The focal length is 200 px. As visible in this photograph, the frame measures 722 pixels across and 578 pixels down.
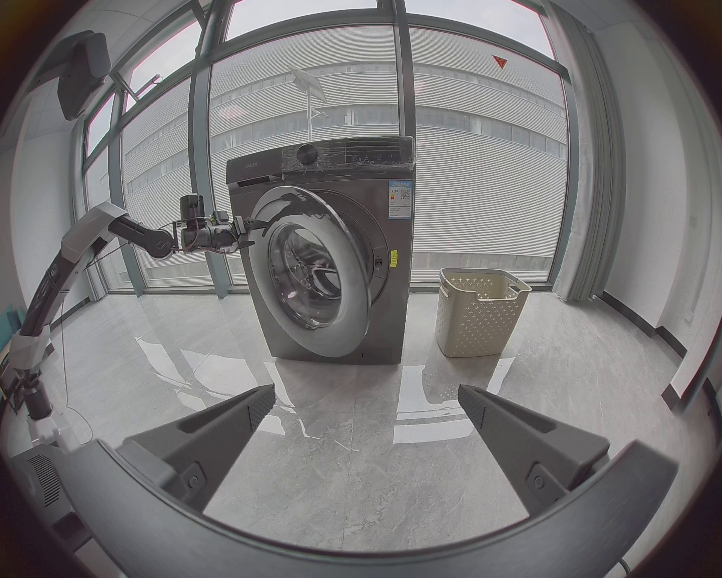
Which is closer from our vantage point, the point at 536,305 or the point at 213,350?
the point at 213,350

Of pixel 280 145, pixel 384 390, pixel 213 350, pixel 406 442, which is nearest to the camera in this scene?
pixel 406 442

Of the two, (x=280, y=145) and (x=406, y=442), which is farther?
(x=280, y=145)

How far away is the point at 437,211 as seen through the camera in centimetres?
120.8

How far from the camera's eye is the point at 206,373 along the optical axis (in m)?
0.72

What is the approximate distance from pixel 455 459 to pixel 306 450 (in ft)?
1.49

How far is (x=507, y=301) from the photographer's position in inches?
26.43

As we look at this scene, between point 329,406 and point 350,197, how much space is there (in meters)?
0.70

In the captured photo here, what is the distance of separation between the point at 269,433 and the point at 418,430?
49.5 centimetres

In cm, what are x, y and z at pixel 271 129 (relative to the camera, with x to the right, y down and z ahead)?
(-61.1, -107.4, 101.4)

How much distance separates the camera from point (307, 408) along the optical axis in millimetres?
626

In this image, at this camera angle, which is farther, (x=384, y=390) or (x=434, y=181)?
(x=434, y=181)

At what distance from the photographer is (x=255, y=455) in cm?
44.4

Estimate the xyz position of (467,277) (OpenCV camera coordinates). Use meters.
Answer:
(0.520, -0.052, 0.892)

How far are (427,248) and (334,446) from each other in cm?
126.2

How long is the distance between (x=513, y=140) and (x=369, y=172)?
132.8 centimetres

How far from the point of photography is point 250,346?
921mm

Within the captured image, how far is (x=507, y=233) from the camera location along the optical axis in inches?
49.17

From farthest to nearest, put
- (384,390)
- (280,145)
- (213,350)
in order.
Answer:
1. (280,145)
2. (213,350)
3. (384,390)

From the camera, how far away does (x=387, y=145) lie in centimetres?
45.2

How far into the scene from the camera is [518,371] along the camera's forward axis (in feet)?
2.27

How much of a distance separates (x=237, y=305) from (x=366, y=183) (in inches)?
52.00

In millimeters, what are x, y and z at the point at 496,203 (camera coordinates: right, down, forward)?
(958, -607, 1155)
